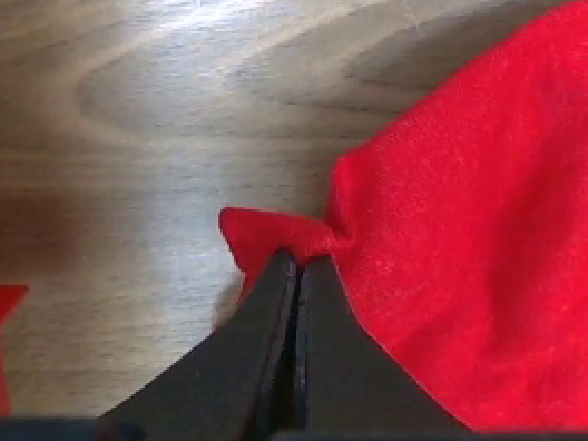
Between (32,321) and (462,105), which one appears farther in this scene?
(32,321)

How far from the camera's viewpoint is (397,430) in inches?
3.09

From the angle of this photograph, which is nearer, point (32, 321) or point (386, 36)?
point (386, 36)

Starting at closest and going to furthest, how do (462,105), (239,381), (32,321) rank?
(239,381) < (462,105) < (32,321)

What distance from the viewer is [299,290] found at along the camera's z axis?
12.4cm

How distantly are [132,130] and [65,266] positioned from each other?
0.115 ft

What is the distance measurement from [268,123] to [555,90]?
2.36 inches

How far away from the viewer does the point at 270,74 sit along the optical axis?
18.0 centimetres

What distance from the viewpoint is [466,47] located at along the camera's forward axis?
17.6 cm

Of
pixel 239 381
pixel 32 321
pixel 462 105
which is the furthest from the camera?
pixel 32 321

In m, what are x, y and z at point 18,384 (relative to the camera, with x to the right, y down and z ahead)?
(-0.063, 0.037, 0.207)

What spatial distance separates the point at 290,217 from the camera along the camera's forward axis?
154mm

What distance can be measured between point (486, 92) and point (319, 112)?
0.035m

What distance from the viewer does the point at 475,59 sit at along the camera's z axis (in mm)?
172

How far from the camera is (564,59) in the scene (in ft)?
0.565

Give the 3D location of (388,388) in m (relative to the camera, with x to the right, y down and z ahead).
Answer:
(0.009, 0.017, 0.088)

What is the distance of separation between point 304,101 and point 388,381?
10.1cm

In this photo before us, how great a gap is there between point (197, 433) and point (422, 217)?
112 millimetres

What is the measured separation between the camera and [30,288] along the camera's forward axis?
0.199 metres

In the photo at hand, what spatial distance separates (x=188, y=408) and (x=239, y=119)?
0.108 meters

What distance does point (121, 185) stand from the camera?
0.623 feet

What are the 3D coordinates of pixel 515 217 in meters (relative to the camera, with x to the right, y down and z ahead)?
(0.047, -0.001, 0.184)

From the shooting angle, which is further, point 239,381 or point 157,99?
point 157,99
